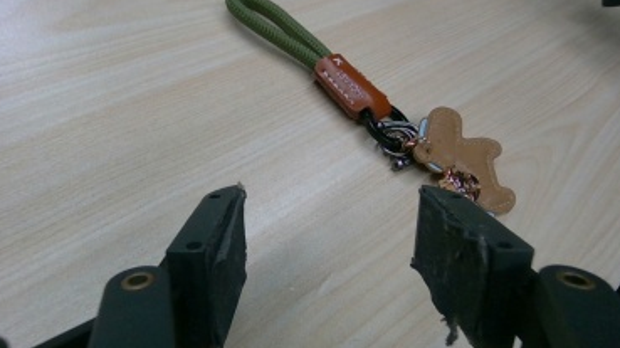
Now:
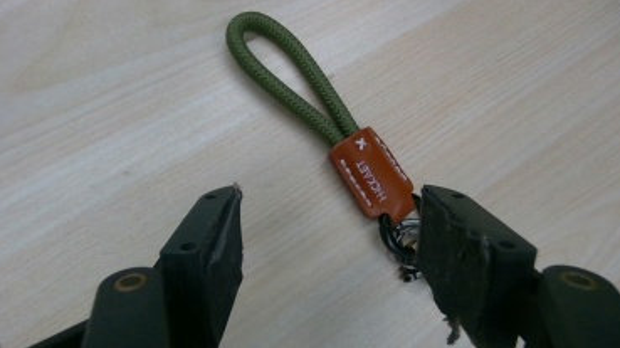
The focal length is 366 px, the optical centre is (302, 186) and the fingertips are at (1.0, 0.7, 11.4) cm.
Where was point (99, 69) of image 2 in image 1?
[126, 22]
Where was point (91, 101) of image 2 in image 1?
[117, 39]
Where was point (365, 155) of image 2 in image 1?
[342, 68]
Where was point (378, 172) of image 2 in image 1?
[355, 79]
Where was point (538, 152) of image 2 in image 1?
[486, 89]
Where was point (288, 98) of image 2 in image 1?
[275, 37]
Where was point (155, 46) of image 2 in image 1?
[170, 11]
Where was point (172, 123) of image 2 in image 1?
[181, 55]
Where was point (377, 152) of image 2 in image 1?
[351, 68]
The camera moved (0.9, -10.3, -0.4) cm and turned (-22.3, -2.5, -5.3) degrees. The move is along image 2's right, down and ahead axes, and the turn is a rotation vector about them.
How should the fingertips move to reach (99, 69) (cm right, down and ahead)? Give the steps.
Same point in image 1: (126, 22)
Lens distortion: small
Corrected for the turn = (126, 22) rotated by (22.3, 2.5, 5.3) degrees = (120, -214)
Shift in y = -214 - 69 = -283 px
Pixels from centre = -214 - 186 = -400 px
Depth = (focal length * move down - pixels from centre * move ahead) / shift = (366 * (-10.3) - (-400) * (-0.4)) / (-283) = (-3769.8 - 160) / (-283) = -3929.8 / (-283) = 13.9 cm
Right of the camera = (x - centre x) * depth / focal length = (99 - 302) * 13.9 / 366 = -7.7 cm
Down from the camera = (y - centre y) * depth / focal length = (69 - 186) * 13.9 / 366 = -4.4 cm
From the fingertips = (right, down, depth) - fingertips = (-7.7, -4.4, 13.9) - (1.0, 0.7, 11.4) = (-8.7, -5.1, 2.5) cm
Between the fingers? no
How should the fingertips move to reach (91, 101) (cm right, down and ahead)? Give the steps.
Same point in image 1: (117, 39)
Lens distortion: small
Corrected for the turn = (117, 39) rotated by (22.3, 2.5, 5.3) degrees = (111, -186)
Shift in y = -186 - 101 = -287 px
Pixels from centre = -186 - 186 = -372 px
Depth = (focal length * move down - pixels from centre * move ahead) / shift = (366 * (-10.3) - (-372) * (-0.4)) / (-287) = (-3769.8 - 148.8) / (-287) = -3918.6 / (-287) = 13.7 cm
Right of the camera = (x - centre x) * depth / focal length = (91 - 302) * 13.7 / 366 = -7.9 cm
Down from the camera = (y - centre y) * depth / focal length = (101 - 186) * 13.7 / 366 = -3.2 cm
From the fingertips = (right, down, depth) - fingertips = (-7.9, -3.2, 13.7) - (1.0, 0.7, 11.4) = (-8.9, -3.9, 2.3) cm
Between the fingers? no
